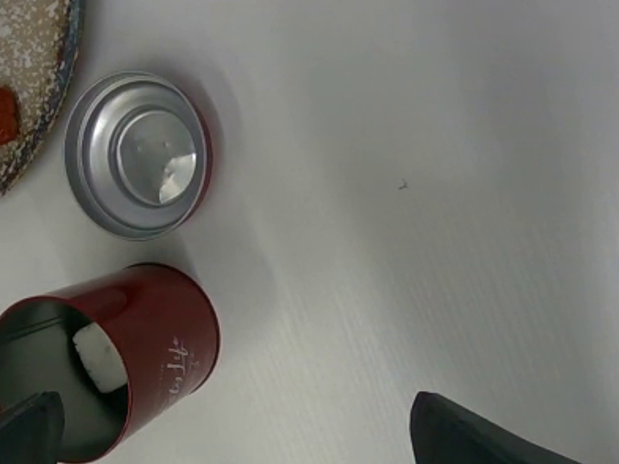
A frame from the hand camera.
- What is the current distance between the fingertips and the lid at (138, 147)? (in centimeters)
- About 24.5 centimeters from the lid at (138, 147).
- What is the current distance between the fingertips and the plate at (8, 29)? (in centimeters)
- About 31.6 centimeters from the plate at (8, 29).
